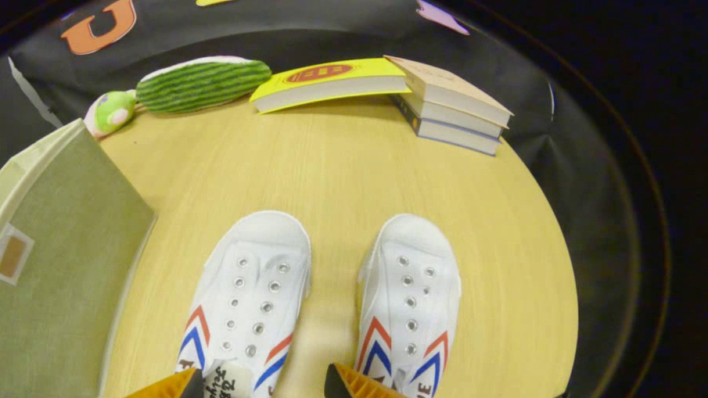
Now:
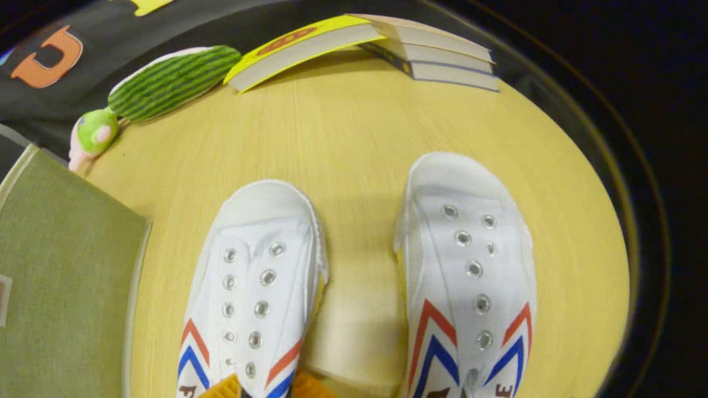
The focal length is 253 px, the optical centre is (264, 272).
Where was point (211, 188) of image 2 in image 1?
[220, 198]
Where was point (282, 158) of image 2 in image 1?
[285, 187]
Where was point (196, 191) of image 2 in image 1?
[205, 198]
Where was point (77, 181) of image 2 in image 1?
[110, 164]
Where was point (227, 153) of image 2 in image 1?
[238, 170]
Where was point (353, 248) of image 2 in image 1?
[327, 271]
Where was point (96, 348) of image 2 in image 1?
[90, 320]
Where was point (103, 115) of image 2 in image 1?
[125, 98]
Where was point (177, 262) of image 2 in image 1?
[178, 256]
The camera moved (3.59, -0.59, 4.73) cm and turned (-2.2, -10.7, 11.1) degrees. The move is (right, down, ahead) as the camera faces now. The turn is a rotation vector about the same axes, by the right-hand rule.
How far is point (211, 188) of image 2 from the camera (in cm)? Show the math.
Match in image 1: (220, 198)
Lens distortion: too large to triangulate
Depth ≈ 24.5 cm
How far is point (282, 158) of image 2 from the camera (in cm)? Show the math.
Match in image 1: (285, 187)
Lens distortion: too large to triangulate
Depth ≈ 22.4 cm
